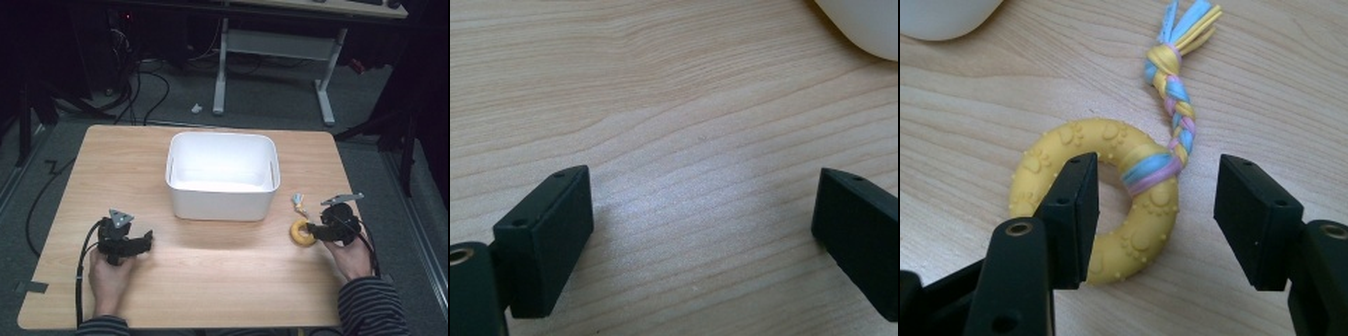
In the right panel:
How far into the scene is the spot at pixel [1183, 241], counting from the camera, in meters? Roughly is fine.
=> 0.14 m
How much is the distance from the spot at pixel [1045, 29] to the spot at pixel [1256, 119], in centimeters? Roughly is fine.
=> 13 cm
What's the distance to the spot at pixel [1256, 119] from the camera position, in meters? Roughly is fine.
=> 0.16 m
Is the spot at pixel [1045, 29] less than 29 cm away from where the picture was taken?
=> Yes
